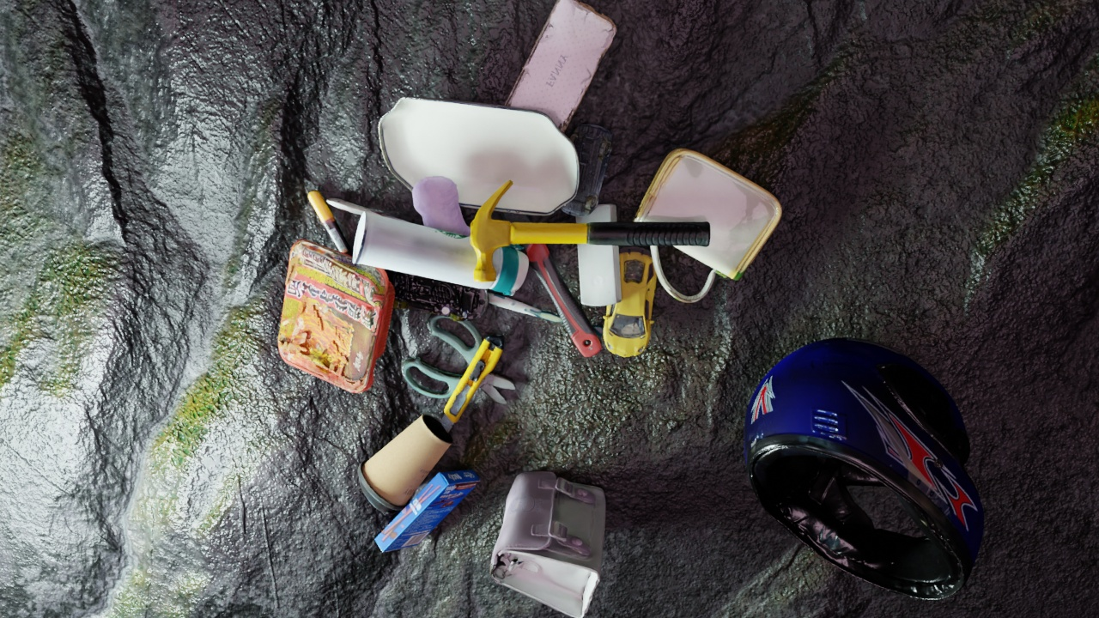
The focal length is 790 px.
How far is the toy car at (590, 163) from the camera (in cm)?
103.3
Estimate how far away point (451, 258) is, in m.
0.990
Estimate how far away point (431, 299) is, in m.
1.077
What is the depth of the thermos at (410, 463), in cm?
115.7
